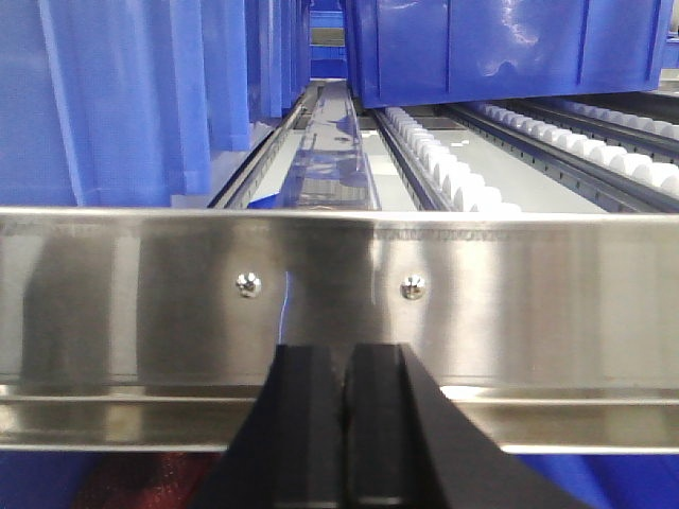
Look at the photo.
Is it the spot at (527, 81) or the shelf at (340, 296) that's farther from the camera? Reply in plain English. My answer is the spot at (527, 81).
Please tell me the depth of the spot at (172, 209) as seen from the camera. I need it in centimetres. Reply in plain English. The spot at (172, 209) sits about 16.7 centimeters away.
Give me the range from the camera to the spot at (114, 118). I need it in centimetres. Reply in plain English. The depth is 18.5 centimeters.
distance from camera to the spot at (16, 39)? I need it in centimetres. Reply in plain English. Roughly 17.1 centimeters from the viewpoint.
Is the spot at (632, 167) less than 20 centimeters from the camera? No
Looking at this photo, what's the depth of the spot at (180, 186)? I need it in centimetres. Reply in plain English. 21.2 centimeters, roughly.
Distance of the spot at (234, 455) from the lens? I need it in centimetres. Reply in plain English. Roughly 7.7 centimeters.
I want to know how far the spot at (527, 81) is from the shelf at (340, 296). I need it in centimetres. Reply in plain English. Roughly 68.8 centimeters.
